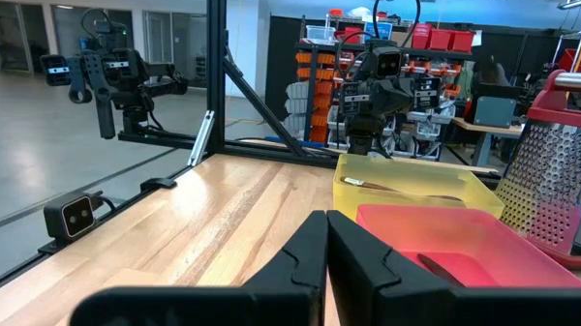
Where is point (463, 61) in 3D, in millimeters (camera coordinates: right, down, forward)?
(1172, -689, 2112)

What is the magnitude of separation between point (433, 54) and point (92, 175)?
2751 millimetres

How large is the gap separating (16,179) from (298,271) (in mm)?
3142

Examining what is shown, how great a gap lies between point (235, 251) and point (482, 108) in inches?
84.04

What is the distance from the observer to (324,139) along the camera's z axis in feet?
8.944

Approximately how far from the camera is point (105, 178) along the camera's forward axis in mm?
2533

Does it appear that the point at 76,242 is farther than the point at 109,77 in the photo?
No

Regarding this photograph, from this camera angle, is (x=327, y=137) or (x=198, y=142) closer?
(x=198, y=142)

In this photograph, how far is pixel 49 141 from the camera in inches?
128.54

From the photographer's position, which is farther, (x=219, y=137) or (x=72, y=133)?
(x=72, y=133)

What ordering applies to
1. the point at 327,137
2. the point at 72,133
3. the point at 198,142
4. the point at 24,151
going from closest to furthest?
the point at 198,142
the point at 327,137
the point at 24,151
the point at 72,133

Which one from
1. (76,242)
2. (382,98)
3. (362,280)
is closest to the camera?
(362,280)

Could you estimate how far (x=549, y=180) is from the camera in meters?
0.425

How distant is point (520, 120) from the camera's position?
6.956 feet

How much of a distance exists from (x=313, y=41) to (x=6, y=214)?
7.954ft

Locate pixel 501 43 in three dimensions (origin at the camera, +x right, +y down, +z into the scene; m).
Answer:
(2.544, -1.449, 3.753)

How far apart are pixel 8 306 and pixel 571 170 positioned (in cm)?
65.9

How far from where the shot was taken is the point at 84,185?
2.397 metres

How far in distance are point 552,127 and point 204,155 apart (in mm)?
670

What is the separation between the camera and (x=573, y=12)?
12.448 feet

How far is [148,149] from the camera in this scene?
130.26 inches

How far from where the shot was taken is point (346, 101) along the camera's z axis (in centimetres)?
56.0

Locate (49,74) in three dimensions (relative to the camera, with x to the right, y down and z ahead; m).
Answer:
(-0.513, -0.190, 0.671)
